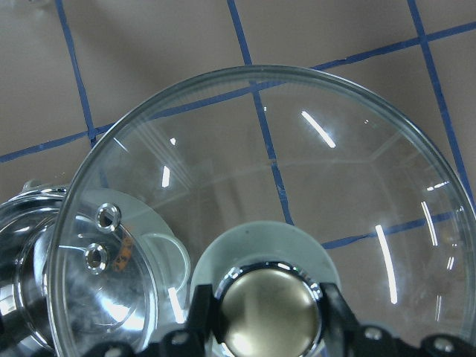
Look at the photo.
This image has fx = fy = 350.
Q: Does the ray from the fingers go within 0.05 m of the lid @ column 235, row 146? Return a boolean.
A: False
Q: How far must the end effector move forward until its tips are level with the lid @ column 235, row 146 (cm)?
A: Roughly 32.2 cm ahead of the tips.
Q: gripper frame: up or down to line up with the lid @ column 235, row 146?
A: It's up in the gripper's frame.
